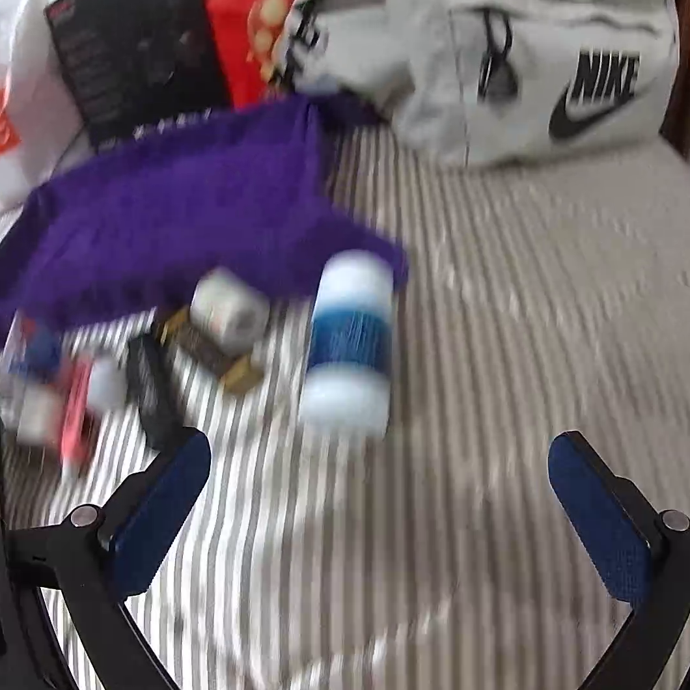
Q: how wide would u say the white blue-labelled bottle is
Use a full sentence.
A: The physical width of the white blue-labelled bottle comes out to 1.3in.
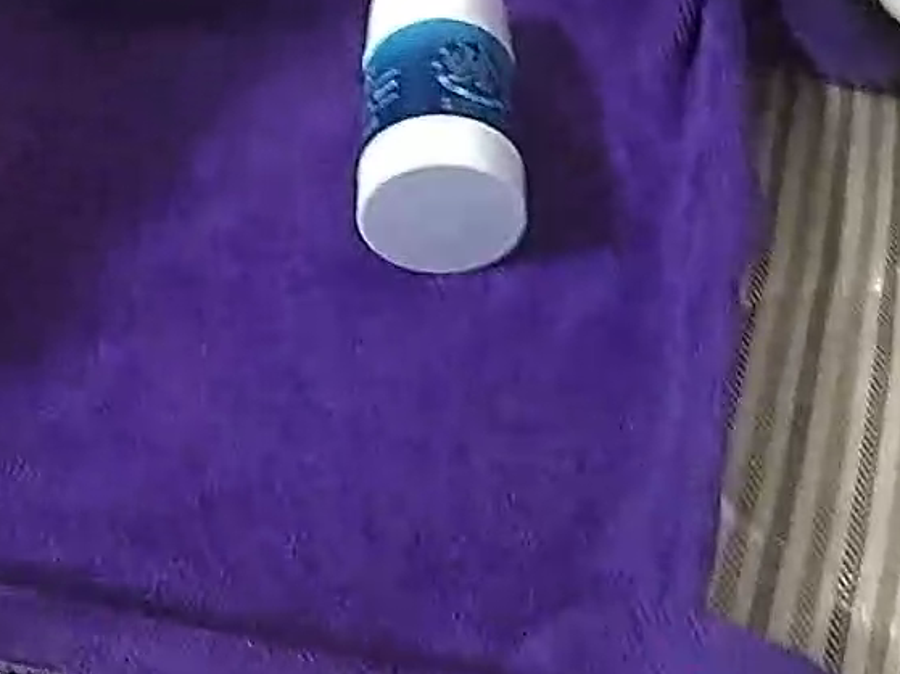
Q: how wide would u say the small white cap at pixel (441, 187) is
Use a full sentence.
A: The physical width of the small white cap at pixel (441, 187) comes out to 1.4in.
